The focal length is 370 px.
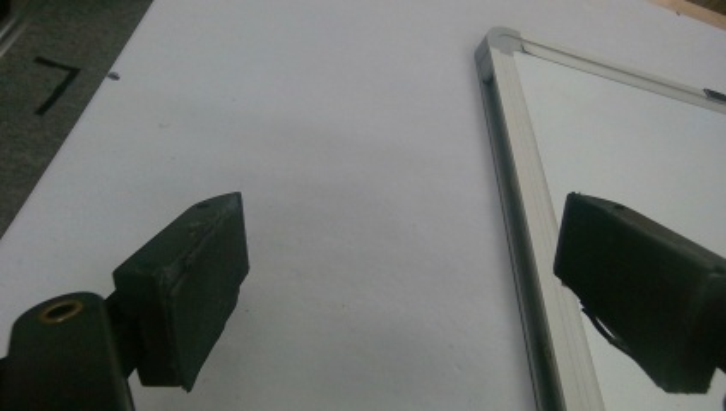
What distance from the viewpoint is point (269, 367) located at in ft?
0.357

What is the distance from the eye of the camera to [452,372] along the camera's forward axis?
0.124m

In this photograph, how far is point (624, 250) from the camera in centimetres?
7.7

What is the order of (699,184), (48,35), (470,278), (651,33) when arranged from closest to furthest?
(470,278) < (699,184) < (651,33) < (48,35)

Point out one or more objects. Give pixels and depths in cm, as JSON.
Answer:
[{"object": "pale grey tabletop", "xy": [326, 129], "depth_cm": 16.2}]

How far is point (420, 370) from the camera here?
121mm

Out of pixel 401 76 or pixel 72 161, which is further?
pixel 401 76

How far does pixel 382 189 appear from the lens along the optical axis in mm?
154

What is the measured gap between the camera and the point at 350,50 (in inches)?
7.64

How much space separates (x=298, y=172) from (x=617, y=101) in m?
0.206

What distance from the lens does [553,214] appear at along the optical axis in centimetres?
15.8

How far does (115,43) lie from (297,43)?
3.650 feet

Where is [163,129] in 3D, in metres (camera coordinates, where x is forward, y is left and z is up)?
(0.138, 0.075, 0.029)

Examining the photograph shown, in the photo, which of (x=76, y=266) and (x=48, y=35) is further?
(x=48, y=35)

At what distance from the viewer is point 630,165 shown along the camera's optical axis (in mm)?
205

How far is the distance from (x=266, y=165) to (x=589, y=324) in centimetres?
14.3

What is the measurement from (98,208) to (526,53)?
228 mm

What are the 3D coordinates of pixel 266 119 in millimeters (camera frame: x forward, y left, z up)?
(155, 40, 36)
